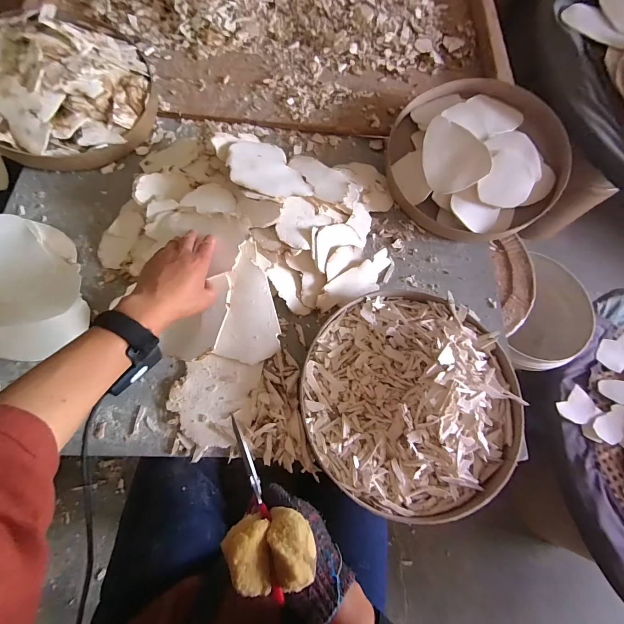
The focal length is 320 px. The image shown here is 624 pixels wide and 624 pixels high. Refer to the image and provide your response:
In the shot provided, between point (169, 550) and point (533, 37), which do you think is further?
point (533, 37)

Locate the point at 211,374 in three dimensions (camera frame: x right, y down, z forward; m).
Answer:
(-0.144, 0.089, 0.461)

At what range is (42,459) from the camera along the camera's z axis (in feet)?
0.784

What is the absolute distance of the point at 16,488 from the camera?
0.722 feet

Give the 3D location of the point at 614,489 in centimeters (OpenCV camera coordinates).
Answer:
(61.7, 36.1, 65.4)

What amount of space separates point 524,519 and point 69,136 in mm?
1359

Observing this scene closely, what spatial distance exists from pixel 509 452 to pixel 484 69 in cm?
74.8

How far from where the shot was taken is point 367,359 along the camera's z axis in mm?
459

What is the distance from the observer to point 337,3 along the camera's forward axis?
26.80 inches

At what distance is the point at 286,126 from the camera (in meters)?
0.629

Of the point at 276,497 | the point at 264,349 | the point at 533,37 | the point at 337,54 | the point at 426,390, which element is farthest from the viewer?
the point at 533,37

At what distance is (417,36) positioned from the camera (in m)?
0.694

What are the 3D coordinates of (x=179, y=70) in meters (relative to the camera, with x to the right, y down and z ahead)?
(-0.266, -0.483, 0.643)

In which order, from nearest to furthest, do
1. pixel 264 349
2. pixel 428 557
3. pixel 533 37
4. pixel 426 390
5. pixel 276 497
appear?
pixel 276 497, pixel 426 390, pixel 264 349, pixel 533 37, pixel 428 557

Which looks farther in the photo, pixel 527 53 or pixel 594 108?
pixel 527 53

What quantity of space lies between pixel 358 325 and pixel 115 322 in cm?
31.5

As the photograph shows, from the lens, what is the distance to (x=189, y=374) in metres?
0.459

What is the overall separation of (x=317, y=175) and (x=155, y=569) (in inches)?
24.74

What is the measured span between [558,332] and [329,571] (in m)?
0.823

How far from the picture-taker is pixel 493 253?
0.575 meters

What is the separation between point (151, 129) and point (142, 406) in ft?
1.631

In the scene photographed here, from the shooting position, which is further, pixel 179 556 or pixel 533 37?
pixel 533 37

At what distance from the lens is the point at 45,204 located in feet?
1.746
